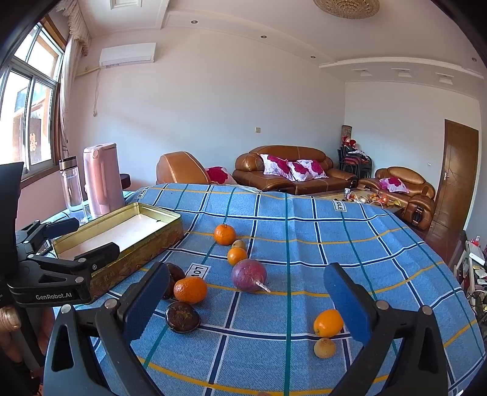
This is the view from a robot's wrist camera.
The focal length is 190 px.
- the gold tin tray near [144, 230]–the orange near [191, 289] distance (millimetres): 260
- the purple round fruit measured width (millimetres): 51
- 3D distance between the pink kettle near [102, 174] and the purple round fruit near [249, 274] (millimetres): 471
- lens-to-purple round fruit distance (millimetres): 252
- shallower of the orange near [191, 289] and the gold tin tray: orange
